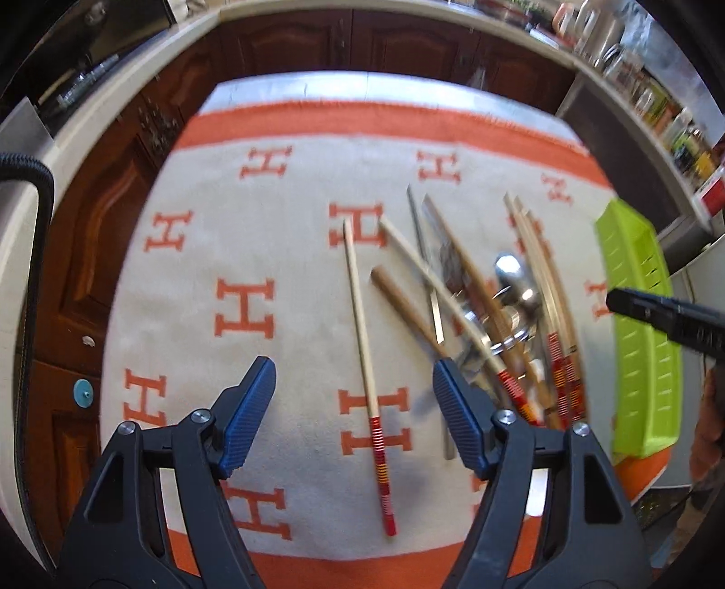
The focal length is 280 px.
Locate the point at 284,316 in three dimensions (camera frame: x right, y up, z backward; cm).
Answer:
(-4.9, -2.2, -18.9)

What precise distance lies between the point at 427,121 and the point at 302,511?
0.41 meters

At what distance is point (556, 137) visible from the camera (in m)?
0.34

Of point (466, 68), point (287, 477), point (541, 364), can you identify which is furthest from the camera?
point (466, 68)

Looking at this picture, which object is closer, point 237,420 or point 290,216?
point 237,420

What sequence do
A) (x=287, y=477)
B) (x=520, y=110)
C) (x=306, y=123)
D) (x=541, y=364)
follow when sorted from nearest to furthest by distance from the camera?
(x=287, y=477), (x=541, y=364), (x=306, y=123), (x=520, y=110)

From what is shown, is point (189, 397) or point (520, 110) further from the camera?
point (520, 110)

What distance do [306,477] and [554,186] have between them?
402 millimetres

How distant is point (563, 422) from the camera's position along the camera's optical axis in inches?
6.31

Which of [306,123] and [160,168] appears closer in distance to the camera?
[306,123]

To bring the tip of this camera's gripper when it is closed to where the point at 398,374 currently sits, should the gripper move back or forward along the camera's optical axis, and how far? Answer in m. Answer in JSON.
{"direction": "forward", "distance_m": 0.048}

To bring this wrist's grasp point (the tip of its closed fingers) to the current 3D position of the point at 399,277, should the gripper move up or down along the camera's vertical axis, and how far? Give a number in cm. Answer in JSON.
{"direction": "up", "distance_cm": 3.9}

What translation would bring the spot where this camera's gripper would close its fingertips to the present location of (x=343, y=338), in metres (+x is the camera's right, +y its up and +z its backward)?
(-0.007, -0.002, -0.055)

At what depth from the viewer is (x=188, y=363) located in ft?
0.55

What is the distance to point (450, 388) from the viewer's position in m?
0.09

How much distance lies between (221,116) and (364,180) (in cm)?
22.6

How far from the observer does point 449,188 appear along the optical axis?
0.25 metres

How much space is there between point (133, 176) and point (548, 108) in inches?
47.86

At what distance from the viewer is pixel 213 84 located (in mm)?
511

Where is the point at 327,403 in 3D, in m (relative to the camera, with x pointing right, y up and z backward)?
(-0.018, -0.077, -0.167)

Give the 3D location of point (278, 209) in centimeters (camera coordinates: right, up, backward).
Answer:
(-6.5, 6.4, -22.6)

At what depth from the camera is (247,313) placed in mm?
188

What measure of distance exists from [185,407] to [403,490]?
160mm

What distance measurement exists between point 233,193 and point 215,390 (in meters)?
0.17

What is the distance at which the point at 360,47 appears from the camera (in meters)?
0.56

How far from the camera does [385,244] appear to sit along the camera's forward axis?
0.22m

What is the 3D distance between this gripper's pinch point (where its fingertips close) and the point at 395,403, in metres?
0.07
